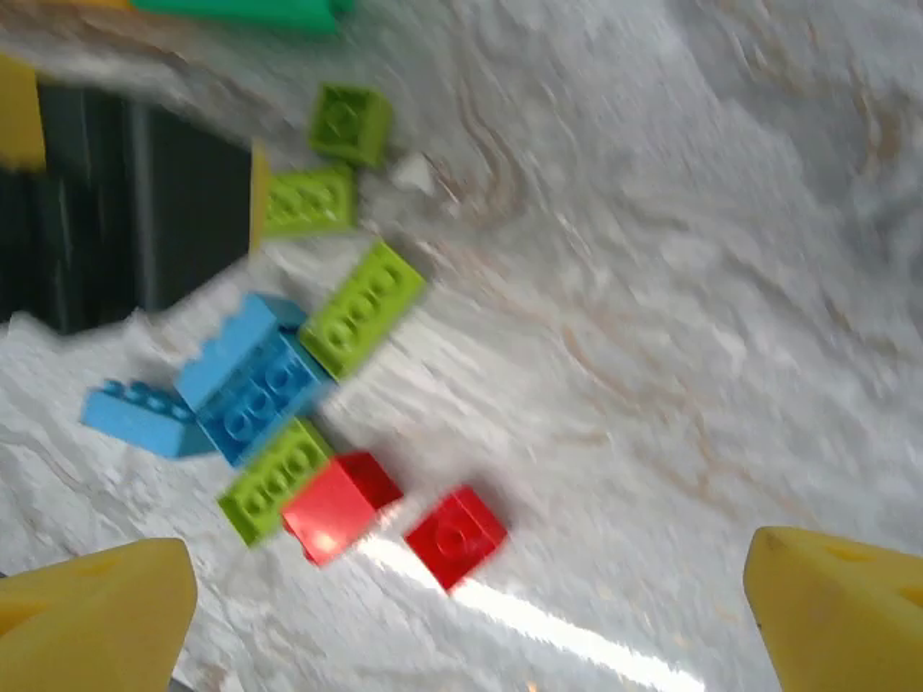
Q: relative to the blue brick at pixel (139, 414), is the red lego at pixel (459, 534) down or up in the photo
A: Down.
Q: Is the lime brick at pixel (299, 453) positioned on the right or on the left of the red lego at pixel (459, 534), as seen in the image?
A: Left.
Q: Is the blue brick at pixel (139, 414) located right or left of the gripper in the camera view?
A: Left.
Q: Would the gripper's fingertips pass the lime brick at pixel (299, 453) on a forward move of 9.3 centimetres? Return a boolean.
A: False
